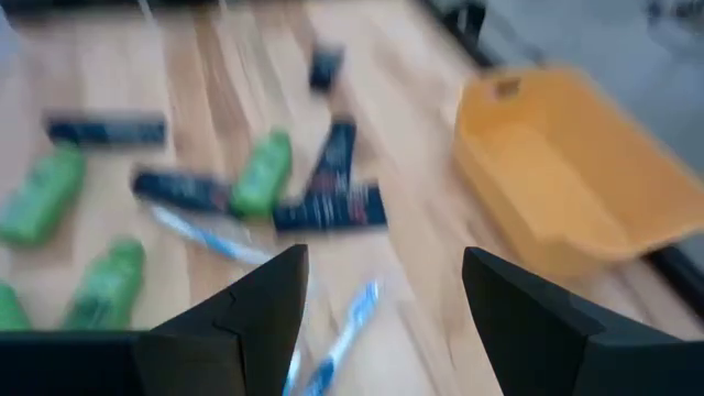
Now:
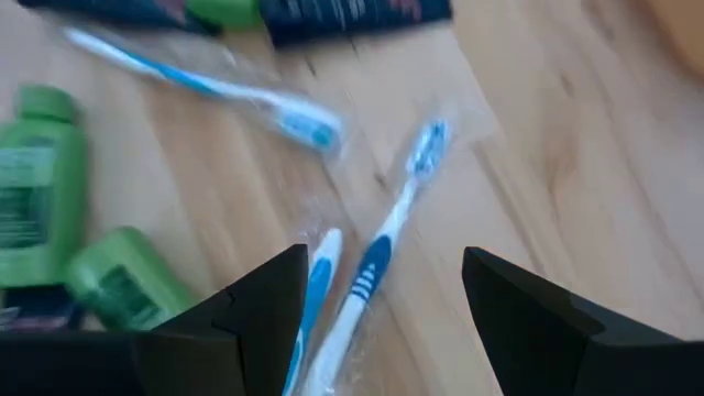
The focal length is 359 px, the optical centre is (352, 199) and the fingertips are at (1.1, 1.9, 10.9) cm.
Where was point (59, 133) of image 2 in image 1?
[131, 268]
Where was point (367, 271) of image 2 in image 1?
[317, 381]
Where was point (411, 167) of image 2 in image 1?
[352, 313]
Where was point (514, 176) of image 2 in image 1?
[422, 328]
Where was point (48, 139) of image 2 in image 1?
[122, 270]
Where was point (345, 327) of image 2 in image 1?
out of view
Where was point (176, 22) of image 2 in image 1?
[220, 211]
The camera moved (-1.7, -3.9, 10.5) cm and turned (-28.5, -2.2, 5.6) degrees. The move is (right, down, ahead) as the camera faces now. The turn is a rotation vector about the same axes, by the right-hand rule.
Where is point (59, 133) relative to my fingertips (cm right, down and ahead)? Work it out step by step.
In image 1: (131, 268)
Lens distortion: small
With the camera's turn undone = (131, 268) rotated by (28.5, 2.2, -5.6) degrees = (145, 107)
Shift in x = 145 - 59 = 86 px
Pixels from centre = 145 - 352 = -207 px
Depth = (focal length * move right - pixels from centre * move ahead) / shift = (359 * (-1.7) - (-207) * 10.5) / 86 = (-610.3 - (-2173.5)) / 86 = 1563.2 / 86 = 18.2 cm
Right of the camera = (x - centre x) * depth / focal length = (59 - 352) * 18.2 / 359 = -14.9 cm
Down from the camera = (y - centre y) * depth / focal length = (133 - 199) * 18.2 / 359 = -3.3 cm
Offset = (right, down, depth) - fingertips = (-14.9, -3.3, 18.2) - (1.1, 1.9, 10.9) = (-16.0, -5.2, 7.3) cm
Between the fingers? no
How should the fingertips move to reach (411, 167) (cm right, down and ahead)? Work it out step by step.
In image 1: (352, 313)
Lens distortion: small
With the camera's turn undone = (352, 313) rotated by (28.5, 2.2, -5.6) degrees = (368, 129)
Shift in x = 368 - 411 = -43 px
Pixels from centre = 368 - 352 = 16 px
Depth = (focal length * move right - pixels from centre * move ahead) / shift = (359 * (-1.7) - 16 * 10.5) / (-43) = (-610.3 - 168) / (-43) = -778.3 / (-43) = 18.1 cm
Right of the camera = (x - centre x) * depth / focal length = (411 - 352) * 18.1 / 359 = 3.0 cm
Down from the camera = (y - centre y) * depth / focal length = (167 - 199) * 18.1 / 359 = -1.6 cm
Offset = (right, down, depth) - fingertips = (3.0, -1.6, 18.1) - (1.1, 1.9, 10.9) = (1.9, -3.5, 7.2) cm
Between the fingers? no
